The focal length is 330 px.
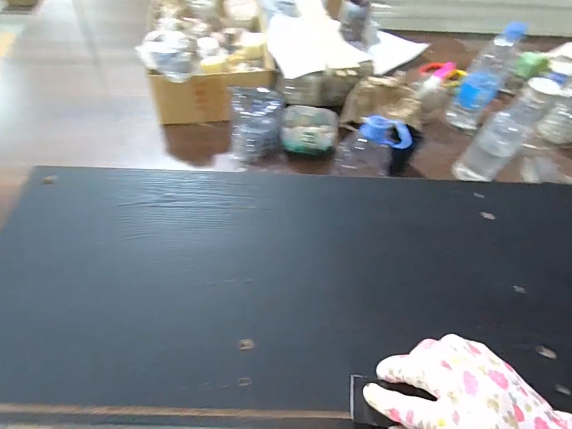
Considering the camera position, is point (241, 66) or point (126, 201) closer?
point (126, 201)

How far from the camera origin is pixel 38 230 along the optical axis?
1.231 ft

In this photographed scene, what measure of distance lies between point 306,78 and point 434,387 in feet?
2.038

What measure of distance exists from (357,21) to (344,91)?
0.469 ft

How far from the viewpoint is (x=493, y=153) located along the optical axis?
24.38 inches

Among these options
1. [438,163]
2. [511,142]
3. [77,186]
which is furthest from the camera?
[438,163]

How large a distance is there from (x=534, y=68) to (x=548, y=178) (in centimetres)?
27.0

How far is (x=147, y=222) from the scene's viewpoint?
51.1cm

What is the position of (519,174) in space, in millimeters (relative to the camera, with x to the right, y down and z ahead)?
(460, -80, 686)

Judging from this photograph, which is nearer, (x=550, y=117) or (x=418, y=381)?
(x=418, y=381)

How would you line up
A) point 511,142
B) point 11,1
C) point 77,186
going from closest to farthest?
point 77,186 → point 511,142 → point 11,1

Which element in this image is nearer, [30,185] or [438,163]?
[30,185]

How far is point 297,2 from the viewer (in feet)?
2.448

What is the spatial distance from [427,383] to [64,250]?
430 millimetres

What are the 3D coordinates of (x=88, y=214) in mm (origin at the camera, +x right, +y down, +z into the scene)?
(-274, 0, 433)

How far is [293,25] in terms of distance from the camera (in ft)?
2.389

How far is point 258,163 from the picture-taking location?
0.648 meters

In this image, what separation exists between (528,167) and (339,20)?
0.489m

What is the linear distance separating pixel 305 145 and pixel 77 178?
1.288ft

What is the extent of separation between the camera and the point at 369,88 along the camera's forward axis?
2.212 feet

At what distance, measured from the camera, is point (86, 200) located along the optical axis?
16.90 inches

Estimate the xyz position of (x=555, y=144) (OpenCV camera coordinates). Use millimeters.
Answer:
(557, -145, 726)

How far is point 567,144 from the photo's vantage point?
28.23 inches
